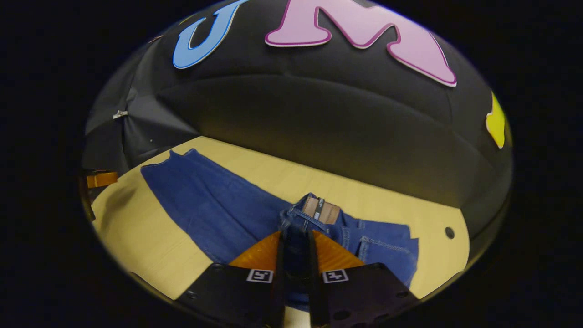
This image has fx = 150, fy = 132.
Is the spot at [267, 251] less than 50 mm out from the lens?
no
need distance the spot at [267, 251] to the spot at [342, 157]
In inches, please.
11.4 in
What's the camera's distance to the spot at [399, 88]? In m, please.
0.167 m
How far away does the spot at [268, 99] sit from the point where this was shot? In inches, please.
11.2 in
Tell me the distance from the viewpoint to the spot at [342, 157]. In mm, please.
328 mm
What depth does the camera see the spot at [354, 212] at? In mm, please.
269 mm
